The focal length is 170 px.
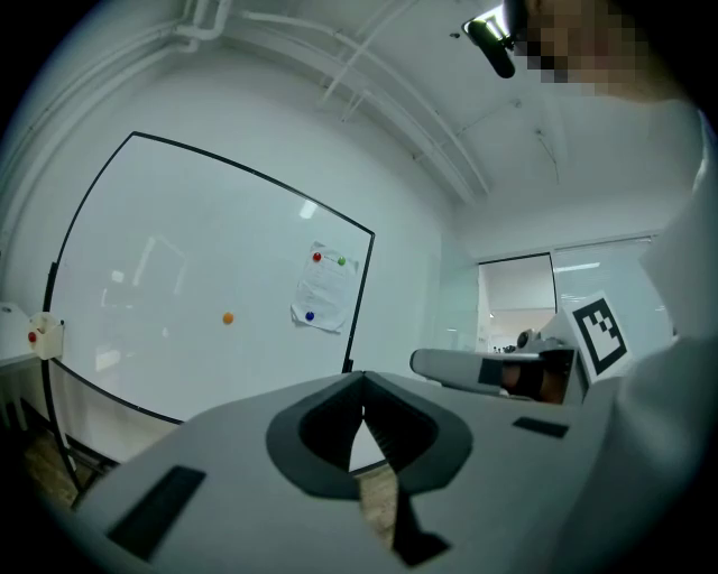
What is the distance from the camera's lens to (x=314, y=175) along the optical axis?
107.4cm

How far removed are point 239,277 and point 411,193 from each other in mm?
1928

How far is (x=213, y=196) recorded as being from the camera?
415 mm

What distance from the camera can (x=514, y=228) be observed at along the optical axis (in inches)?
67.14

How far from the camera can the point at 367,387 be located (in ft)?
0.316

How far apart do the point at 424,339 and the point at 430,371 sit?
5.314ft

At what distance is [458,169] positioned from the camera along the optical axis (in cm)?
192.6

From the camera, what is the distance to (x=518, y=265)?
1.987m

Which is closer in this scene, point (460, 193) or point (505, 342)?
point (460, 193)

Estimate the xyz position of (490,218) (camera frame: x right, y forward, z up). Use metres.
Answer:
(1.859, 1.979, 0.998)

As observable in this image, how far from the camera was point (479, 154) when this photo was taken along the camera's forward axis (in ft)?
5.455

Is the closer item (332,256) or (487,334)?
(332,256)

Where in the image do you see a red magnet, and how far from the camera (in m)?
(316,257), 0.616 m

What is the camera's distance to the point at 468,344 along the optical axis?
1.689 metres

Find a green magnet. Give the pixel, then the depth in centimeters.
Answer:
[341, 262], 67.2 centimeters

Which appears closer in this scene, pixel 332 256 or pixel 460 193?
pixel 332 256

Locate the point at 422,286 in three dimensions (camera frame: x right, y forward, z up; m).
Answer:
(0.614, 1.637, 0.011)

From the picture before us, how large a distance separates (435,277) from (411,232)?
0.579 meters

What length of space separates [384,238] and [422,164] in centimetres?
162.7
